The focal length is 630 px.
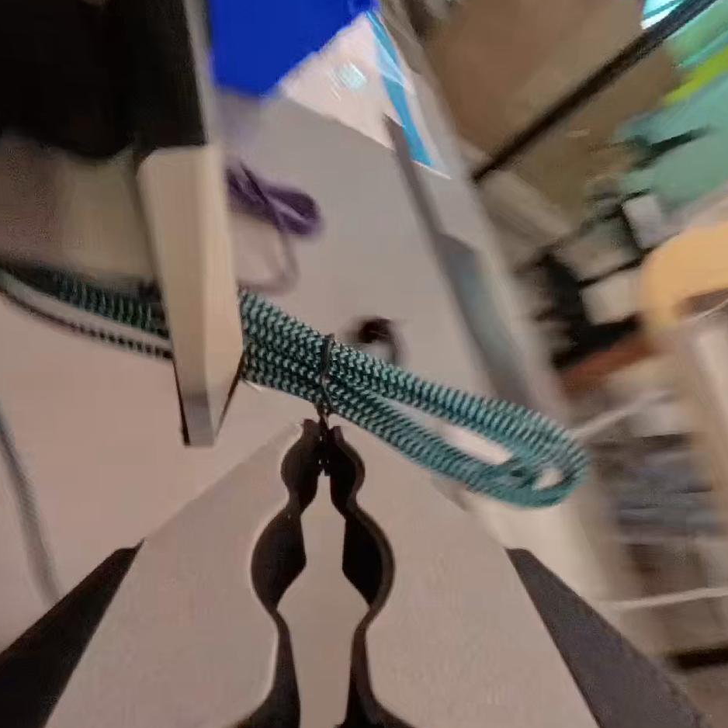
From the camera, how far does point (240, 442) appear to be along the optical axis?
12.38 inches

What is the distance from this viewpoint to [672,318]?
1.483 ft

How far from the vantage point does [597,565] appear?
23.97 inches

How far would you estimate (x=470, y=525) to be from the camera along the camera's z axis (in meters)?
0.099

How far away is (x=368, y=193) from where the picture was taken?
1.929ft

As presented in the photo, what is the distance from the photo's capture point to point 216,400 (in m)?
0.150

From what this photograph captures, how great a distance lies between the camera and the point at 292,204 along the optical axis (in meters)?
0.458

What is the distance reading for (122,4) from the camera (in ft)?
0.430

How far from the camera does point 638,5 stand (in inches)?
128.87
